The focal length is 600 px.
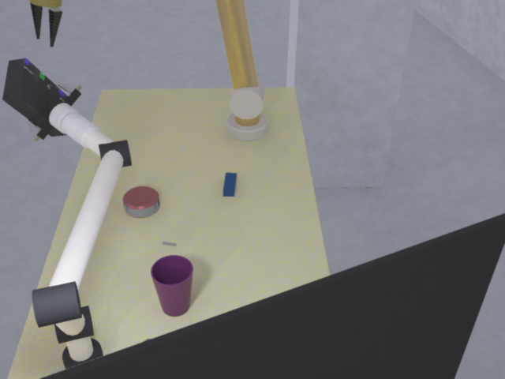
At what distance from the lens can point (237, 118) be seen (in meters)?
1.647

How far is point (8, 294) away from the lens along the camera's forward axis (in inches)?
93.00

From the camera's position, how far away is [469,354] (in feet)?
7.073

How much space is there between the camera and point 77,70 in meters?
3.855

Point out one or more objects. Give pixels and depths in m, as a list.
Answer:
- block (230, 184): 1.475 m
- can (141, 201): 1.388 m

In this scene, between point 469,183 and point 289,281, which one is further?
point 469,183

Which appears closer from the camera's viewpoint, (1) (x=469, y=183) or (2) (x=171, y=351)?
(2) (x=171, y=351)

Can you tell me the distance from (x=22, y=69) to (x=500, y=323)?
6.296 ft

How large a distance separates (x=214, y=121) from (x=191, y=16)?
307.7cm

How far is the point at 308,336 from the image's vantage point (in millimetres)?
628

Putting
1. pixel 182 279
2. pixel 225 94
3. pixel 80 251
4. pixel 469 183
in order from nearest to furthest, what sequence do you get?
pixel 80 251 → pixel 182 279 → pixel 225 94 → pixel 469 183

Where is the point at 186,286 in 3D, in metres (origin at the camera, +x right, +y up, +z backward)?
(-0.124, -0.181, -1.117)

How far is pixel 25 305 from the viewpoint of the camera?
2319mm

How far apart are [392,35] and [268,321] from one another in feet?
6.778

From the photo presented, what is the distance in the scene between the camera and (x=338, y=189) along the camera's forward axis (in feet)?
9.530

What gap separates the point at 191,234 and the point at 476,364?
1321 mm

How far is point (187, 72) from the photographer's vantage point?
3848 millimetres

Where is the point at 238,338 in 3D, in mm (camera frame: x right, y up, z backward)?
(-13, -144, -575)
